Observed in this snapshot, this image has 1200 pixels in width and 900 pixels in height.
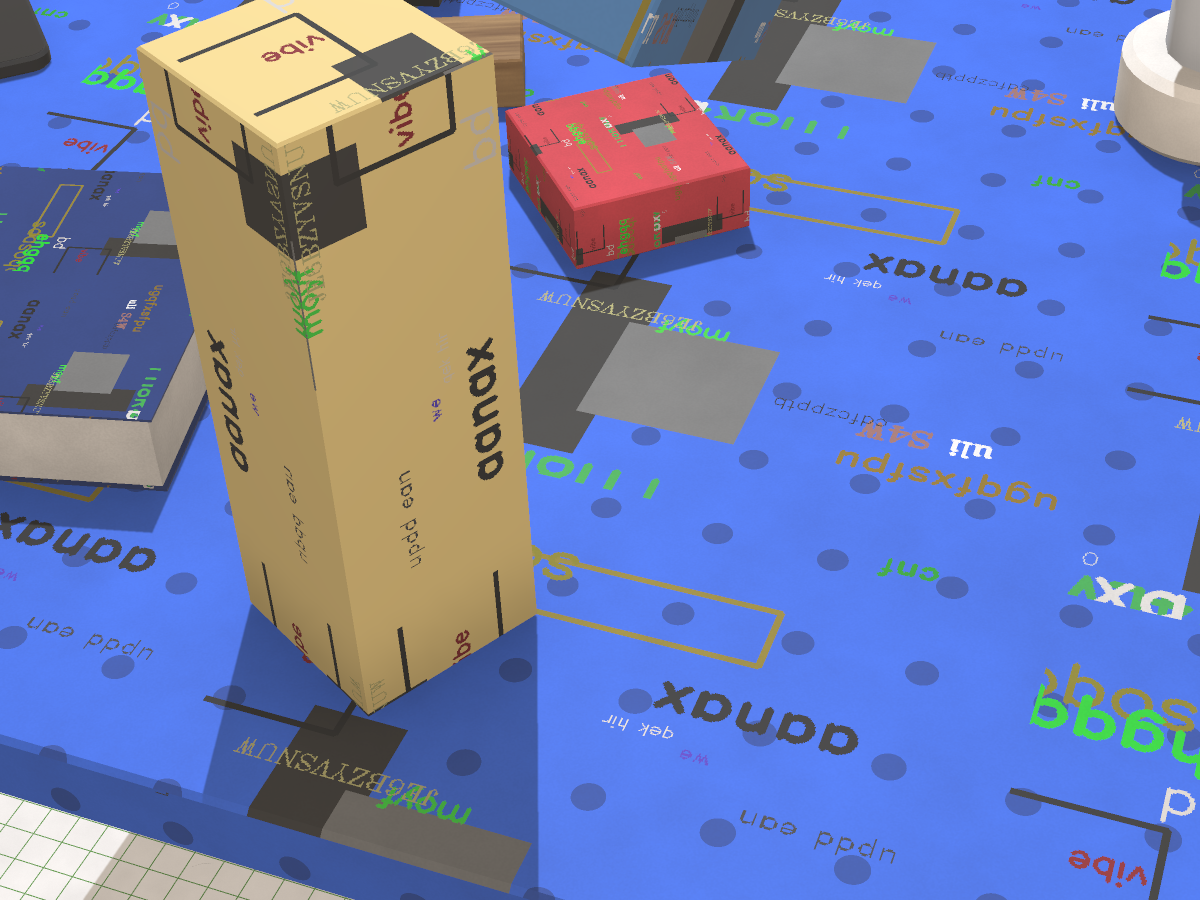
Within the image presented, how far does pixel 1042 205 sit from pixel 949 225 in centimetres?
4.2

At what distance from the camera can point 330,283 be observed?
527 millimetres

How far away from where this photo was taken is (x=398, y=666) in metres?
0.624

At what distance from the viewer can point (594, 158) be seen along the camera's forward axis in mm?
814

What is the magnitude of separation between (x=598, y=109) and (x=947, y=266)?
0.527ft

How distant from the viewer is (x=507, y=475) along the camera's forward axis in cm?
61.4

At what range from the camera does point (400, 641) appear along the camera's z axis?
0.619 m

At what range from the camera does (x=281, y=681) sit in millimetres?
641

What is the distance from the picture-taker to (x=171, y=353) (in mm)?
719

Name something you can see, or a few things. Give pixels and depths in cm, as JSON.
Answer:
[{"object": "box", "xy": [353, 325], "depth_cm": 54.0}]

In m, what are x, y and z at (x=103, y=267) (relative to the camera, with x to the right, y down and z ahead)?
(-0.187, -0.069, 0.762)

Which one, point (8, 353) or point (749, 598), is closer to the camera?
point (749, 598)

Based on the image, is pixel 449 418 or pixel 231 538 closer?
pixel 449 418

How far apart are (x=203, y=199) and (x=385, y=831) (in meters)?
0.191

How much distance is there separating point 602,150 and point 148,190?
18.2 cm

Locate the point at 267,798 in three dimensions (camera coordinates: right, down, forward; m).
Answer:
(-0.099, 0.104, 0.604)

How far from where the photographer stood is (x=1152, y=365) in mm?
747

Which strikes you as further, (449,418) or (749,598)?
(749,598)
